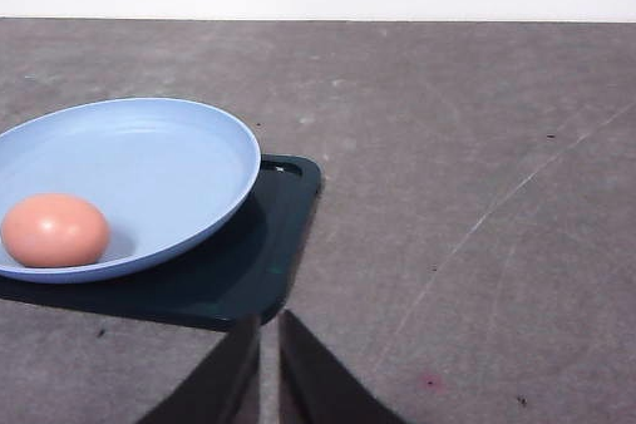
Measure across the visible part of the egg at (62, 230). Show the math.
Physical size ~ 5.6 cm
Edges: (0, 230), (109, 230)
Apparent size = 109 - 0 = 109 px
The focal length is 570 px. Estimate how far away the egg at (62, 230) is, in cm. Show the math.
Distance = focal length * physical size / apparent size = 570 * 5.6 / 109 = 29.3 cm
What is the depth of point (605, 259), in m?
0.314
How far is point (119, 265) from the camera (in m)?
0.283
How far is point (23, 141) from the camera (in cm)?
40.8
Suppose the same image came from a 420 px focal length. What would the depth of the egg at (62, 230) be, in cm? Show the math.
Distance = focal length * physical size / apparent size = 420 * 5.6 / 109 = 21.6 cm
